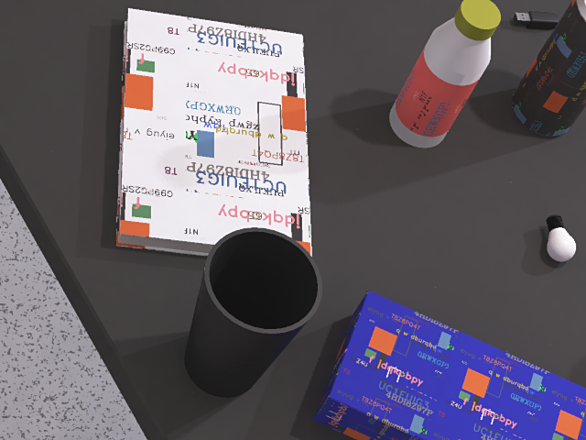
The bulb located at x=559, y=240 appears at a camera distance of 1.15 metres.
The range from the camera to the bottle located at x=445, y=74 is 1.12 metres.
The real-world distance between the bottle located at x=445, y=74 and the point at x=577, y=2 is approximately 0.11 metres.
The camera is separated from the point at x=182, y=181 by 1.09 metres.
